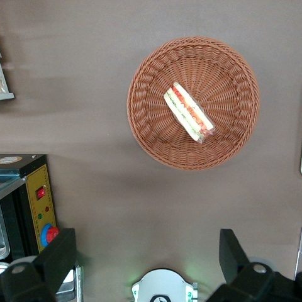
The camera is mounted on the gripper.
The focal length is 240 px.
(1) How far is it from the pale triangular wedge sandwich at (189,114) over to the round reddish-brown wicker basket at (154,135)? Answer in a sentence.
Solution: They're about 12.6 cm apart.
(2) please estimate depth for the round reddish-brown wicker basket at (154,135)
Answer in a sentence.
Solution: It's 60.5 cm away.
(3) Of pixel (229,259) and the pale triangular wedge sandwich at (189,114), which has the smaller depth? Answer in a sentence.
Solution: It looks like pixel (229,259) is nearer.
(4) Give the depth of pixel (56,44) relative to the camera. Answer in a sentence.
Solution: It's about 58.9 cm away.
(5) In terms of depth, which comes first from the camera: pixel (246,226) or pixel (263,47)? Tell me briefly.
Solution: Looks like pixel (263,47).
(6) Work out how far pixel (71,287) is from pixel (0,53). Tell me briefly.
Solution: Close to 64.3 cm.
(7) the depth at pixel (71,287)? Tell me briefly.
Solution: Roughly 70.4 cm from the viewpoint.
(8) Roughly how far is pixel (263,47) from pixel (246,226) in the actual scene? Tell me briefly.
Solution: ~46.5 cm
